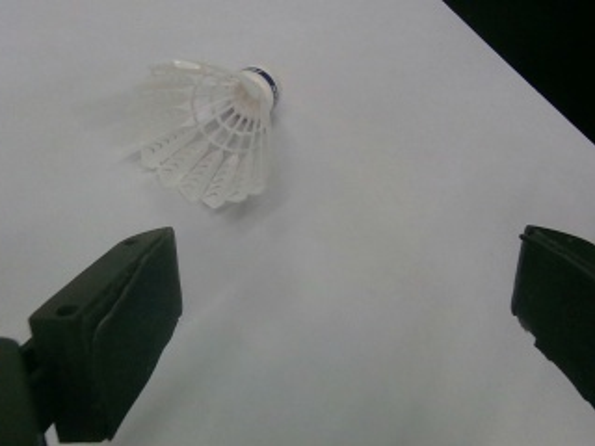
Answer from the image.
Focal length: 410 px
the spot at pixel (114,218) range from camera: 16.7 cm
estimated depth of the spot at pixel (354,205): 21.7 cm
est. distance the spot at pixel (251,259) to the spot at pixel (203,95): 9.5 cm
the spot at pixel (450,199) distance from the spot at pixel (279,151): 11.2 cm
